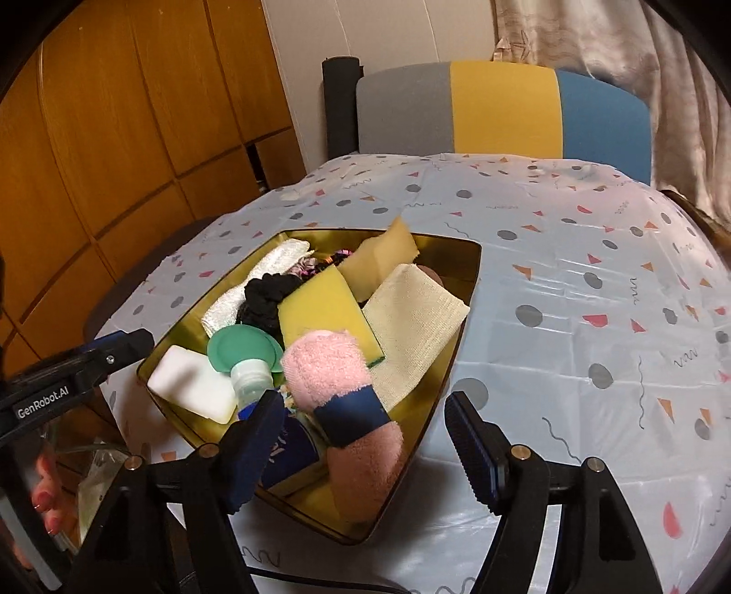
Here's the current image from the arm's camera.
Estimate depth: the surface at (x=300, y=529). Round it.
roughly 15 cm
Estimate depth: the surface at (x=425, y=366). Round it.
roughly 19 cm
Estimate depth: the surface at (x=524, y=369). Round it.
roughly 21 cm
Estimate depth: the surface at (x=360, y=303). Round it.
roughly 27 cm
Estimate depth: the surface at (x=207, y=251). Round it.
roughly 53 cm
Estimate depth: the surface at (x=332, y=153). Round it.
roughly 110 cm
